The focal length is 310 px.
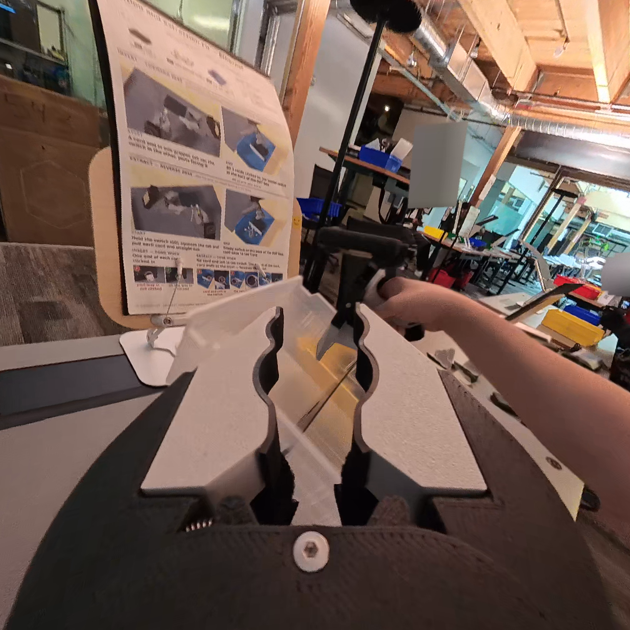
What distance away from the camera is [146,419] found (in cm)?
7.8

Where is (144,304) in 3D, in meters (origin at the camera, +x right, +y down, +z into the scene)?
(-0.237, -0.012, 0.440)

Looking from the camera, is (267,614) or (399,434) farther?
(399,434)

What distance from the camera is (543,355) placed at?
32.3cm

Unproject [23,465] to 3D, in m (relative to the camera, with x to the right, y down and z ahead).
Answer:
(-0.338, 0.176, 0.355)

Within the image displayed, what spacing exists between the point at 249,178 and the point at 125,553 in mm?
551

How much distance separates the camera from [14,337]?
4.797 feet

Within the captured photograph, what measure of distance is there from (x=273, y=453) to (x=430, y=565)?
3.9 centimetres

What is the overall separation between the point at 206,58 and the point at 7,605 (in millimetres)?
696

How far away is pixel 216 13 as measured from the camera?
375.4 centimetres

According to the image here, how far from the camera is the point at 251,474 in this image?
0.223 ft

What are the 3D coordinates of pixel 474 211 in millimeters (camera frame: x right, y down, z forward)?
(1829, -1162, 3597)

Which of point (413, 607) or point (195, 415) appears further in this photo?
point (195, 415)

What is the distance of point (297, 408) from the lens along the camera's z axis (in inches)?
15.95

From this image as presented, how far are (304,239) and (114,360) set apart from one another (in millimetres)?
2551

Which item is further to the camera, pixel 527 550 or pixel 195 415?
pixel 195 415

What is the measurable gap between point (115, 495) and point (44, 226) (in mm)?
2936

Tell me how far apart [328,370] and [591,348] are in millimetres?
2126

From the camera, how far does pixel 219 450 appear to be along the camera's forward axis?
6.9 centimetres

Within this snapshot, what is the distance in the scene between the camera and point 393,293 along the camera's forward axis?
0.406 metres

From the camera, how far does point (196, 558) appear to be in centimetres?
4.7
